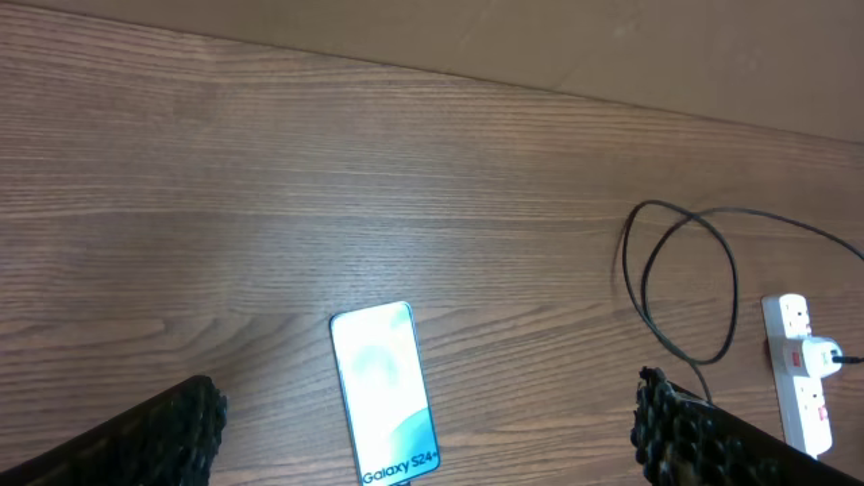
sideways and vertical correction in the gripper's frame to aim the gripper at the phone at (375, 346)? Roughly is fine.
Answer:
It's 5 cm left and 19 cm down.
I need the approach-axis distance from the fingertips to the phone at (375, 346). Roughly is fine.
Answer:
Approx. 25 cm.
